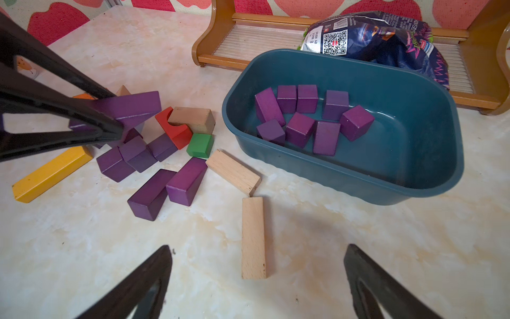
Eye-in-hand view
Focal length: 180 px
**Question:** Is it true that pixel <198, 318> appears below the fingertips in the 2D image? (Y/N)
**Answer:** Y

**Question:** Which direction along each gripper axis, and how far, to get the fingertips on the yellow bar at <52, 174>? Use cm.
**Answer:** 28.8 centimeters to the left, 4.9 centimeters down and 14.6 centimeters forward

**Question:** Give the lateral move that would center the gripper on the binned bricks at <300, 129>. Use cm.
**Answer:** 5.6 centimeters to the right

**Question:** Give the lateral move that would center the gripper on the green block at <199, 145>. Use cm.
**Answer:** 8.3 centimeters to the left

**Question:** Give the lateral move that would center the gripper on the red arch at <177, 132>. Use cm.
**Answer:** 11.6 centimeters to the left

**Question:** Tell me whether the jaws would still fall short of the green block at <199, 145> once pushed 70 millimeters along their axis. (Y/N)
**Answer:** Y

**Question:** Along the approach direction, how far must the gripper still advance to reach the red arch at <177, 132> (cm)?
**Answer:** 18.0 centimeters

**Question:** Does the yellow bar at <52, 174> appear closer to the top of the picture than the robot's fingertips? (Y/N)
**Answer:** Y

